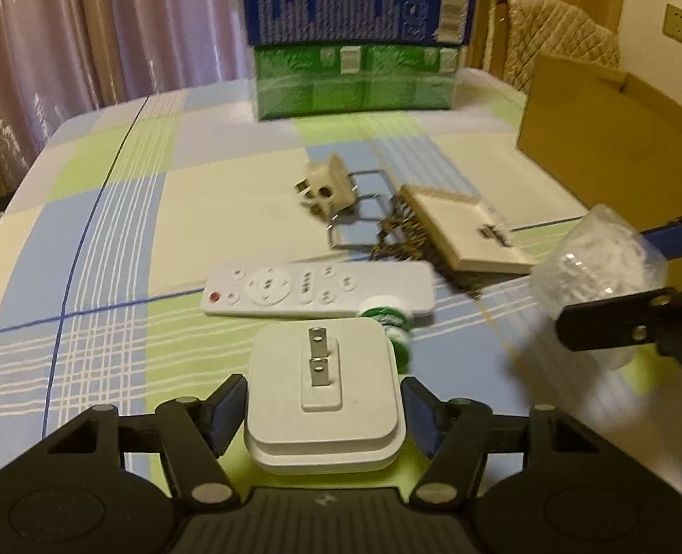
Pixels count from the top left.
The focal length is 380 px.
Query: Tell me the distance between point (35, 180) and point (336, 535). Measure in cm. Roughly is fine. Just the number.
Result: 51
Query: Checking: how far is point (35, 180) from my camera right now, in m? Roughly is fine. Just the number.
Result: 0.35
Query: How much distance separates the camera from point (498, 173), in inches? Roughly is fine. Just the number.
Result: 14
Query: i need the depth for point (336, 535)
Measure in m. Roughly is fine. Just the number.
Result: 0.05
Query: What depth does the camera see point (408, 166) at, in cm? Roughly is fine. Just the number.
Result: 36
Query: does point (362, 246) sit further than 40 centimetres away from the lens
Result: no
